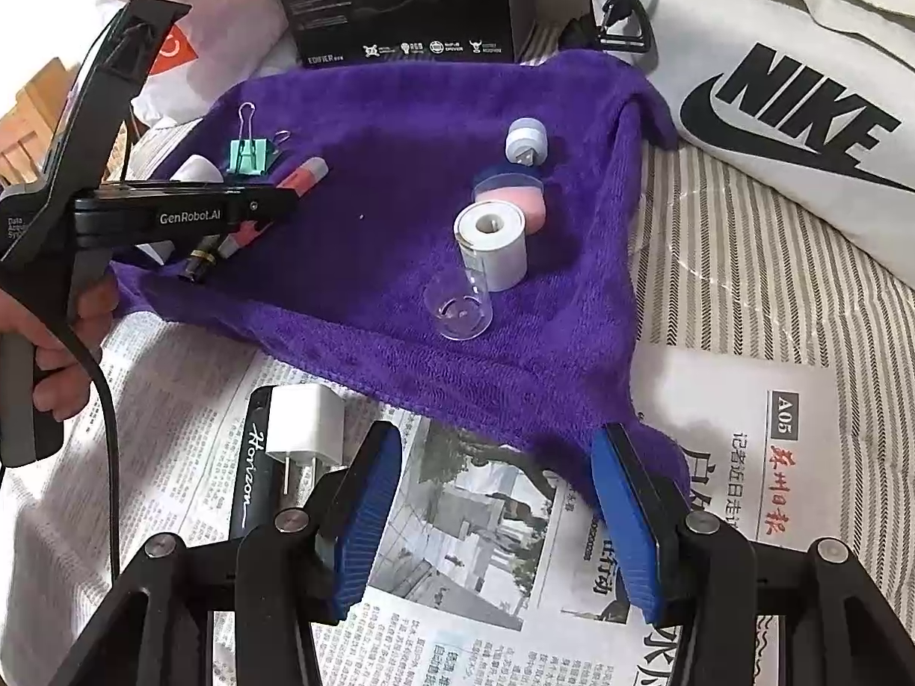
Operator: Looking at this image, is the grey Nike bag at x=833, y=48 placed to the right or the left of the white roll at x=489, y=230?
a) left
b) right
Robot: b
Operator: As seen in the frame, should the white roll be carried up or down to reach the grey Nike bag at x=833, y=48?
a) up
b) down
Robot: a
Operator: Based on the photo, is the white roll narrow enough to grip with fingers that open to 46mm?
a) No
b) Yes
Robot: b
